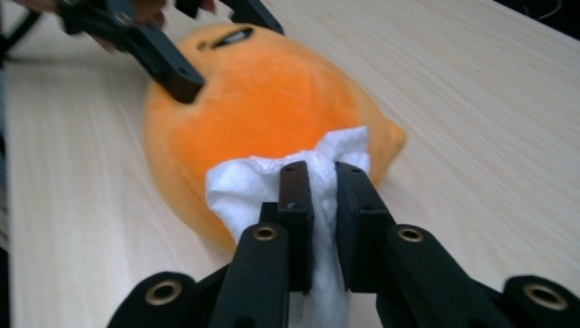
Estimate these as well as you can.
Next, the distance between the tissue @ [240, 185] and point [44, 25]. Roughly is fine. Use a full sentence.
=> The straight-line distance between the tissue @ [240, 185] and point [44, 25] is 38 centimetres.
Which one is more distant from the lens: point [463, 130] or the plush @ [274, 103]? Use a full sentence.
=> Checking point [463, 130] against the plush @ [274, 103], the farther from the camera turns out to be point [463, 130].
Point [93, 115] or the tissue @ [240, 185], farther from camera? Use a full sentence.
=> Ranking point [93, 115] and the tissue @ [240, 185] by depth, the farther comes out as point [93, 115].
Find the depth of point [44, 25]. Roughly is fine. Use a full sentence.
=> The camera's distance to point [44, 25] comes out to 32 centimetres.
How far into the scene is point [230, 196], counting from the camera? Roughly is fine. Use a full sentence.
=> The range from the camera to point [230, 196] is 9 centimetres.
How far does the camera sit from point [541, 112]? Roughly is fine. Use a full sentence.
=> The camera sees point [541, 112] at a depth of 28 centimetres.
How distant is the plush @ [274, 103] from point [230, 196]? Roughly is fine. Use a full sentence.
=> Between point [230, 196] and the plush @ [274, 103], the distance is 4 centimetres.
